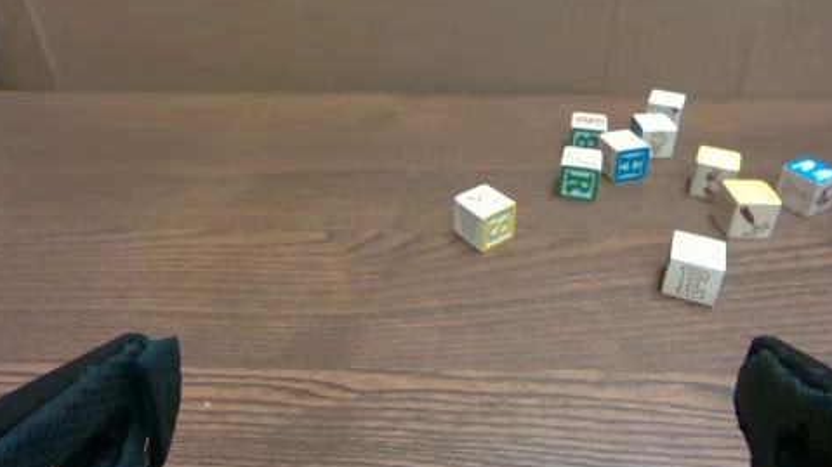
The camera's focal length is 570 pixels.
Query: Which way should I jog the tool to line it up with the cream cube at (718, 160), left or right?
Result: Right
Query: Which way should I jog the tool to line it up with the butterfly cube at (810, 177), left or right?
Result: Right
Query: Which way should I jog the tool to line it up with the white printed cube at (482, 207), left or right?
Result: Right
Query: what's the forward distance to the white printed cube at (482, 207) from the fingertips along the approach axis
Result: Around 0.259 metres
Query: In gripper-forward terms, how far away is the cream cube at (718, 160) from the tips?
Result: Around 0.320 metres
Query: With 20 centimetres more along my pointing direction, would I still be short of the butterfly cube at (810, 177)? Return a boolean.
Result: True
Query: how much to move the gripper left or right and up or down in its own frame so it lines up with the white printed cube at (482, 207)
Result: Right by 0.031 metres and down by 0.119 metres
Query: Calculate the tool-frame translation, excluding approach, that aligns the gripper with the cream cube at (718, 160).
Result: Right by 0.217 metres and down by 0.113 metres
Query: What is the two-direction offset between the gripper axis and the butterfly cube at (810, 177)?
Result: Right by 0.275 metres and down by 0.115 metres
